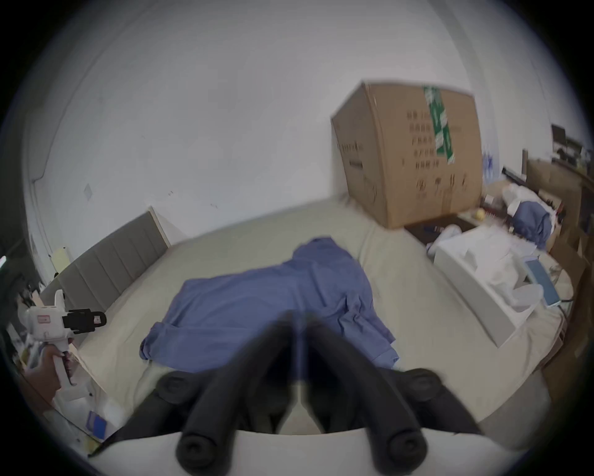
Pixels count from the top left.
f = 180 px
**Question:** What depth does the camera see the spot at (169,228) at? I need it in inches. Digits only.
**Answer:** 49.7

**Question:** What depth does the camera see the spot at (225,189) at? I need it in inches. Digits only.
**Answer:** 44.4

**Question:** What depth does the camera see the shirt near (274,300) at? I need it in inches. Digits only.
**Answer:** 16.8

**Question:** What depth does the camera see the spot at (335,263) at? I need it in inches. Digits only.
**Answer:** 18.1

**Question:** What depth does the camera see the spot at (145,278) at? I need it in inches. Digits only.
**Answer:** 31.5

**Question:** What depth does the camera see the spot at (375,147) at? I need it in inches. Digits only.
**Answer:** 19.7

